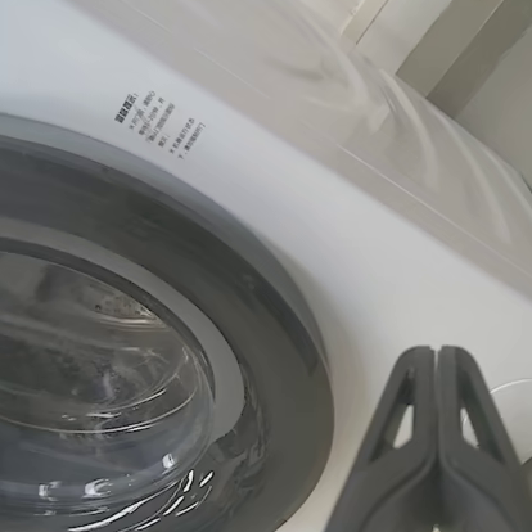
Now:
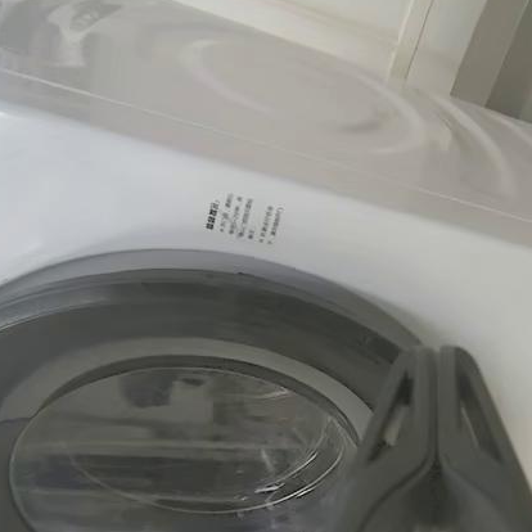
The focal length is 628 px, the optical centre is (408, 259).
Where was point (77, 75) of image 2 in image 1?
out of view
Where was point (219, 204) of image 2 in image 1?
[136, 99]
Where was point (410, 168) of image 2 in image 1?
[344, 128]
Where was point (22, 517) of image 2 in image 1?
out of view
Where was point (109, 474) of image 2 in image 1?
out of view
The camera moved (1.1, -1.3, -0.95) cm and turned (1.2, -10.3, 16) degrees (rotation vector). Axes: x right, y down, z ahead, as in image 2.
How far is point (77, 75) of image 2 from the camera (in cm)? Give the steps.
Same point in image 1: out of view, so can't triangulate
Estimated depth ~ 41.8 cm
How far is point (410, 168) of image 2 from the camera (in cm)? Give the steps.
Same point in image 1: (344, 128)
Lens distortion: small
With the camera's turn undone = (344, 128) rotated by (-1.2, 10.3, -16) degrees = (424, 149)
Parallax in y = 149 - 168 = -19 px
Pixels from centre = 149 - 259 = -110 px
Depth = (focal length * move down - pixels from centre * move ahead) / parallax = (628 * (-1.3) - (-110) * (-0.95)) / (-19) = (-816.4 - 104.5) / (-19) = -920.9 / (-19) = 48.5 cm
